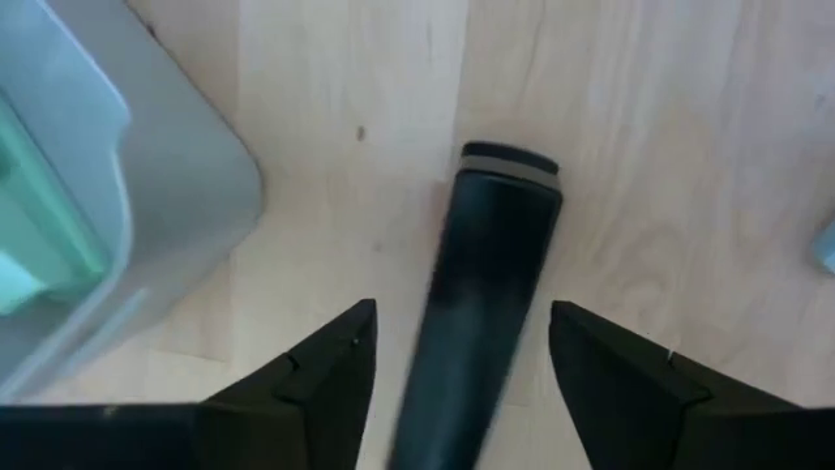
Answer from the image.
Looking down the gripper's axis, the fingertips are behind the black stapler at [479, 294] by 1.3 inches.
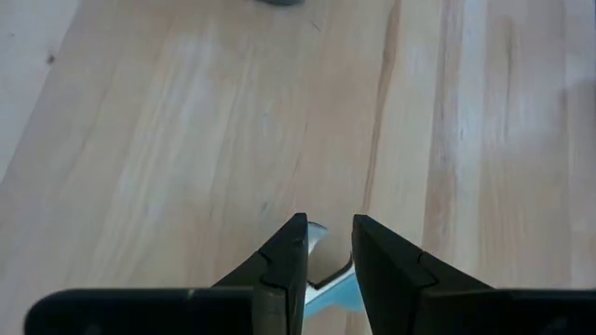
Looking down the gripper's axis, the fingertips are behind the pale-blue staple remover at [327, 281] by 1.3 inches.
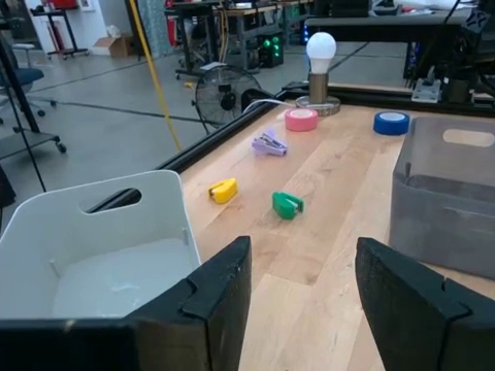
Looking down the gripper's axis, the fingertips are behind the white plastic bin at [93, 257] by 7.7 inches.
